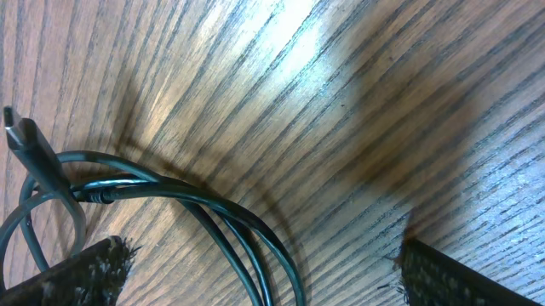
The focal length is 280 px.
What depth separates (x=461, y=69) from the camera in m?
0.071

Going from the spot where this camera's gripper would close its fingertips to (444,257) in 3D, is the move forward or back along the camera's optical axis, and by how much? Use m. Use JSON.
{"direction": "back", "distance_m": 0.017}

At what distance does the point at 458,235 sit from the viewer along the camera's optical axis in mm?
88

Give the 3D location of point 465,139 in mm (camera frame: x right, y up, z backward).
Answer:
(55, 3, -77)

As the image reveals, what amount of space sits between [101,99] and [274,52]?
0.074m

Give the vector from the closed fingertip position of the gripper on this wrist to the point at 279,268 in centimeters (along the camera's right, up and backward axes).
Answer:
(0.4, -1.4, -2.1)

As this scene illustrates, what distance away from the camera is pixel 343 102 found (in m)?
0.083

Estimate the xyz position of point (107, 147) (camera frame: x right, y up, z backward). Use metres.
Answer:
(-0.070, 0.002, -0.119)

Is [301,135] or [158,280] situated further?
[158,280]

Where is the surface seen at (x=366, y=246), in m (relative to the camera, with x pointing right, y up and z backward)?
(0.035, -0.034, -0.099)

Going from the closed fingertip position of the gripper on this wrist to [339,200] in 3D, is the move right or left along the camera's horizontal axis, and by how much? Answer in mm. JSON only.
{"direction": "right", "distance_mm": 24}

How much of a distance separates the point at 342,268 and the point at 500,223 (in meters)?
0.053

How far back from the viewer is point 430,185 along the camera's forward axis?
0.278ft

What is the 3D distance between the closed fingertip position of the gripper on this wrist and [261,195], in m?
0.021

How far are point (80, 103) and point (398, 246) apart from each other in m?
0.136

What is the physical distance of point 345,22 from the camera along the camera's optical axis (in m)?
0.075

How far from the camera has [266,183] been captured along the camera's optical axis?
0.102 meters

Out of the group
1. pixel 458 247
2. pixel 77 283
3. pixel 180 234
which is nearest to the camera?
pixel 77 283

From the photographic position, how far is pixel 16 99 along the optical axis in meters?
0.124

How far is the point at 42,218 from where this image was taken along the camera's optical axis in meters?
0.155

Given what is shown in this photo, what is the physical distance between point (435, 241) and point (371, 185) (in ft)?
0.095

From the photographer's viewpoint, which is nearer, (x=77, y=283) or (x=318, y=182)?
(x=77, y=283)

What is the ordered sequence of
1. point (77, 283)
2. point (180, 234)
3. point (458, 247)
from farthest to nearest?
point (180, 234) → point (458, 247) → point (77, 283)

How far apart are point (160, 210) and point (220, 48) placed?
7.7cm

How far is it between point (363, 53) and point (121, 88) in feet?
0.287

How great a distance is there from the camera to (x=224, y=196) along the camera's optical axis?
0.110 metres

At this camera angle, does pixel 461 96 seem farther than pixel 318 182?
No
